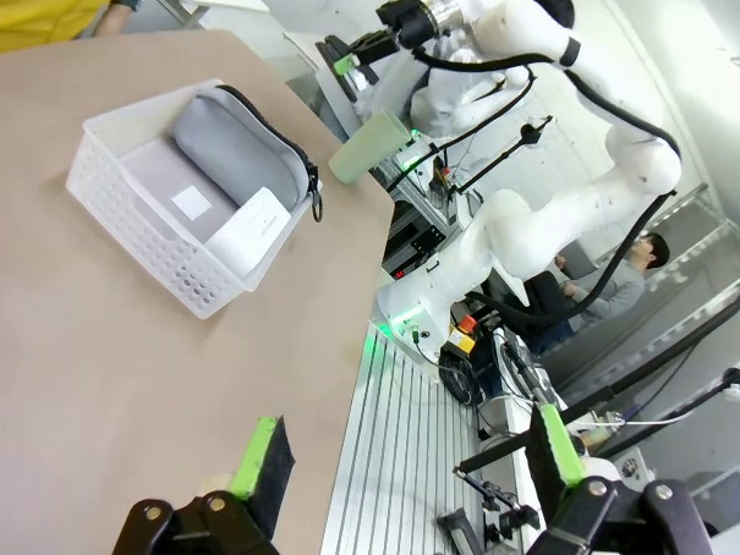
- Let me know whether the flat white box @ 250,225 is farther from the camera than 800 mm. Yes or no?
- no
- Range to the pale green cup @ 368,147? (Unit: mm)
- Looks like 871 mm.
- What's the 3D distance the pale green cup @ 368,147 to the flat white box @ 250,225? (Unit: mm)
- I get 522 mm.
- In terms of distance from the camera, by what margin does the surface at 677,462 exceed the surface at 711,505? (Unit: mm)
- Estimated 304 mm.
- How far from the camera would you say the surface at 494,542 is? (Unit: mm)
- Estimated at 703 mm.
- Answer this for the image: the surface at 48,445 closer to the camera than the surface at 565,516? Yes or no?
- no
- Between the surface at 6,249 and the surface at 690,518, what's closest to the camera?
- The surface at 690,518, by the look of it.
- Distance from the surface at 6,249 to the surface at 711,505? (Unit: mm)
- About 2831 mm apart.
